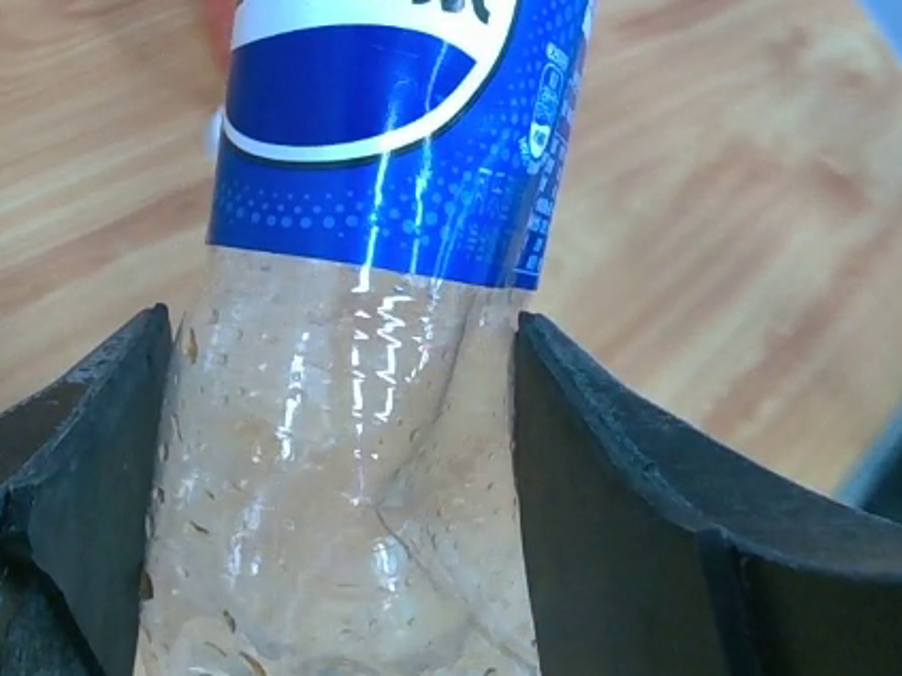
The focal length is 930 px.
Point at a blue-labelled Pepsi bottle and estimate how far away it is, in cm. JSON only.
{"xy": [337, 598], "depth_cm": 11.4}
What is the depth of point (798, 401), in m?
0.466
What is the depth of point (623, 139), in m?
0.479
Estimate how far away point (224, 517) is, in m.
0.116
